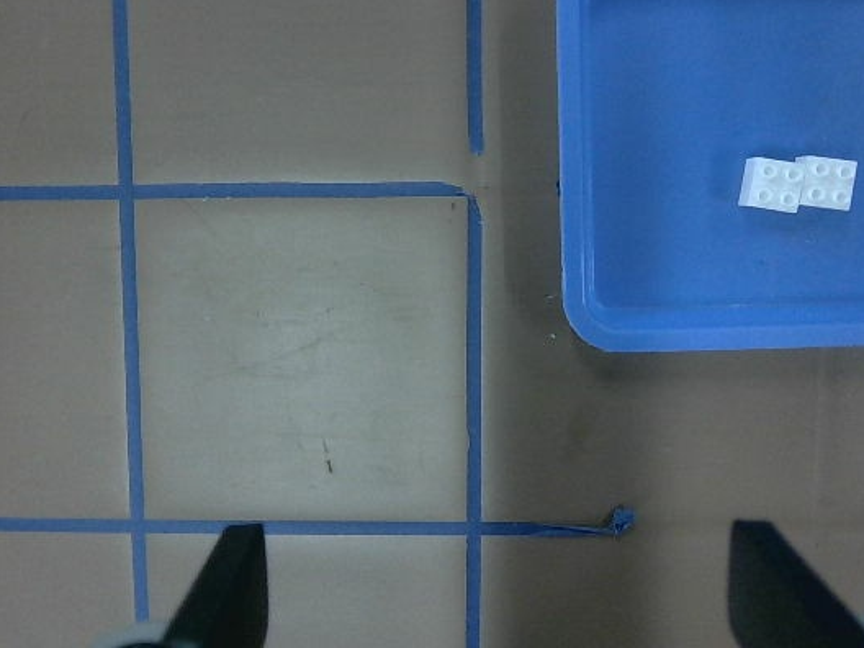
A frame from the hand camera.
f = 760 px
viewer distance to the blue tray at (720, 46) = 20 inches
